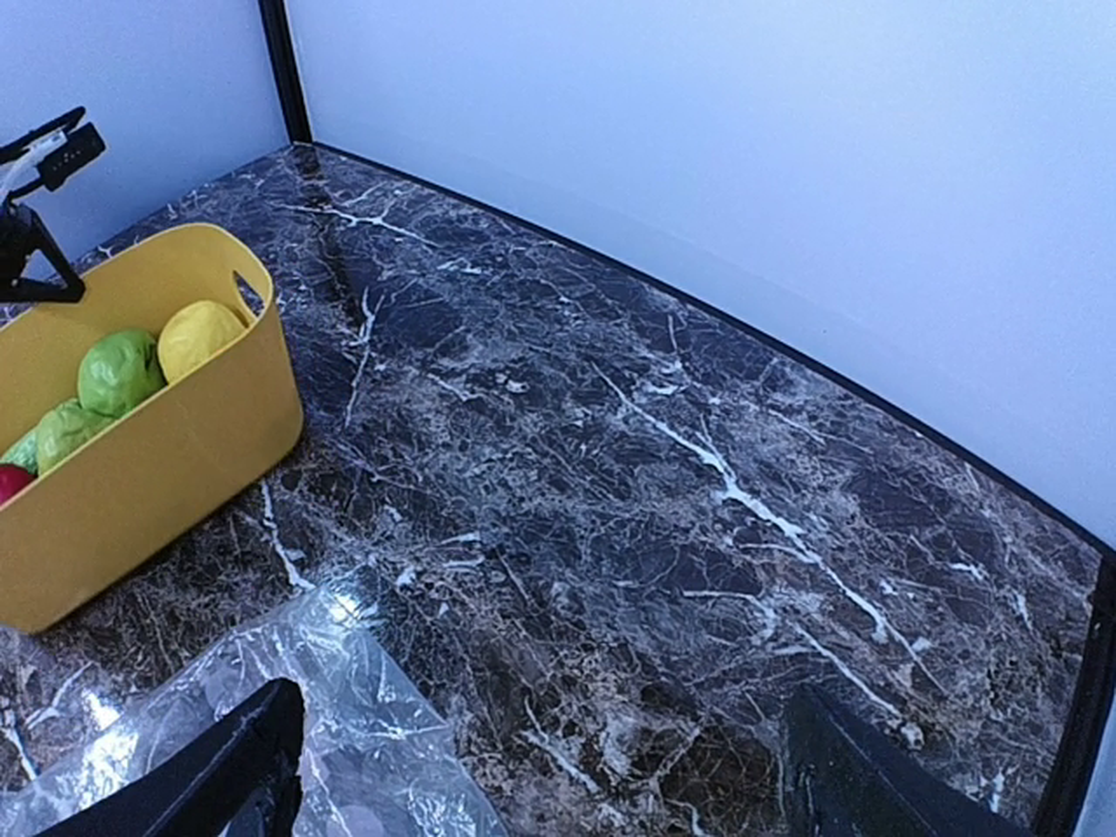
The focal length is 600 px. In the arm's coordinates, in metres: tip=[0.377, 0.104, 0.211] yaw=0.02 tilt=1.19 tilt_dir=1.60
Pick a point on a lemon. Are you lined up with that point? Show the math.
Lemon: at (203, 326)
Spot straight below the gripper: (547, 816)
Error right in the image: about -0.245 m
Error up in the image: about 0.277 m
Image right, in the arm's axes = (cos(yaw), sin(yaw)) = (cos(0.02), sin(0.02)) = (1.000, 0.020)
Image up, in the arm's axes = (-sin(yaw), cos(yaw)) = (-0.020, 1.000)
Move = error right * image right + error up * image up = -0.245 * (1.000, 0.020) + 0.277 * (-0.020, 1.000) = (-0.251, 0.272) m
Goal = tip + move = (0.377, 0.104) + (-0.251, 0.272) = (0.126, 0.376) m
Length of the move = sqrt((-0.251)^2 + 0.272^2) = 0.370 m
Lined up (within 0.02 m)? 0.370 >= 0.02, so no
